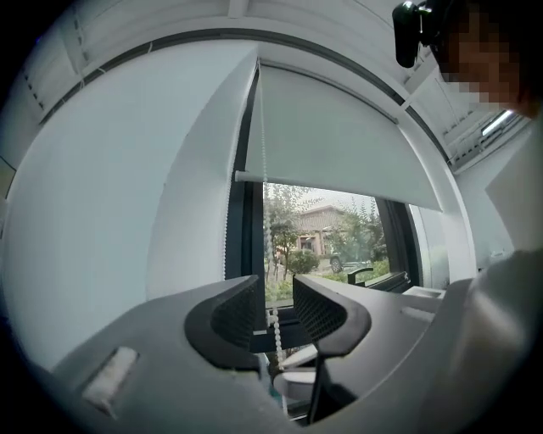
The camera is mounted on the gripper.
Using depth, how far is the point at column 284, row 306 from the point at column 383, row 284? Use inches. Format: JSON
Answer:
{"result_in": 15.9}
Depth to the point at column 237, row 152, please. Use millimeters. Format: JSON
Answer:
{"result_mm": 339}
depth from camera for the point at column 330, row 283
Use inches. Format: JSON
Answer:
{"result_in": 3.3}
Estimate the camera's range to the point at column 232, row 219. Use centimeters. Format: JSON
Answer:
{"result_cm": 27.6}
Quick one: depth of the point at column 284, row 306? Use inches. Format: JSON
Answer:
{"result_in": 11.4}
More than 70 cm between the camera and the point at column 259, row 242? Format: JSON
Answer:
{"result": false}
